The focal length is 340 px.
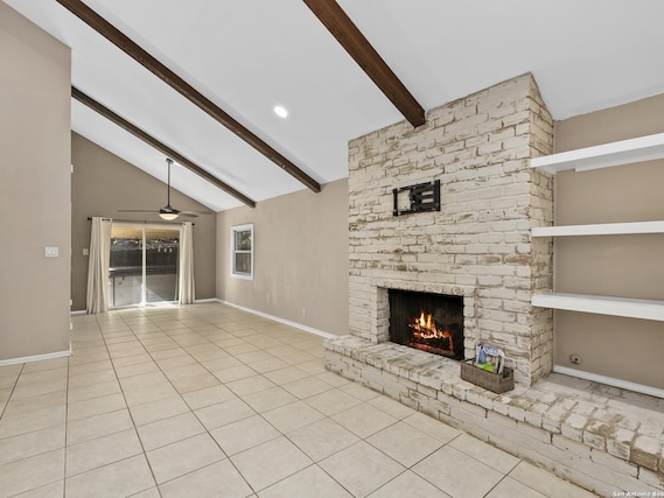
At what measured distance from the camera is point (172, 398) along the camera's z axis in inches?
127

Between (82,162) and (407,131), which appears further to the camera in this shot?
(82,162)

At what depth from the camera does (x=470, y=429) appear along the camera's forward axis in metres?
2.51

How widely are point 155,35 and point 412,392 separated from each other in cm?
445

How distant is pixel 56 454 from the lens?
2352 millimetres

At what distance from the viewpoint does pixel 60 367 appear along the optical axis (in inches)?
160

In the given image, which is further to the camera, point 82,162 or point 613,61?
point 82,162

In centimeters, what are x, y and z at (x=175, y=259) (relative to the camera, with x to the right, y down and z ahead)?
(-416, 28, 906)

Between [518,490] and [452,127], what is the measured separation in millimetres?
2836

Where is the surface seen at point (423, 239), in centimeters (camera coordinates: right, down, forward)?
(93, -10, 342)

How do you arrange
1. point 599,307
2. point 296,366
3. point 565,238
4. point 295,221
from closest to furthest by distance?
point 599,307 < point 565,238 < point 296,366 < point 295,221

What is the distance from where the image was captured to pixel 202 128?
17.0 ft

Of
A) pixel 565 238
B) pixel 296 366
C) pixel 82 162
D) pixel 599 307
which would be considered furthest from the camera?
pixel 82 162

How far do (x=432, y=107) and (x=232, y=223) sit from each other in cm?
634

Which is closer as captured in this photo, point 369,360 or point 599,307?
point 599,307

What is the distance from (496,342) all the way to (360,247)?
1891 millimetres

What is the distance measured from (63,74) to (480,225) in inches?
218

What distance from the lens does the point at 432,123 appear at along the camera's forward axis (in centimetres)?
333

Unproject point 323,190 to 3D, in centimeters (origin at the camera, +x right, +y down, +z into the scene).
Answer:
(-13, -95, 548)

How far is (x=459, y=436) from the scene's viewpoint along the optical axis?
2504 millimetres

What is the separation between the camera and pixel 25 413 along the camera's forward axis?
2.94 metres

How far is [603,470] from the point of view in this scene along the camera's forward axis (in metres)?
1.88

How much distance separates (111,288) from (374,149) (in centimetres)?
775
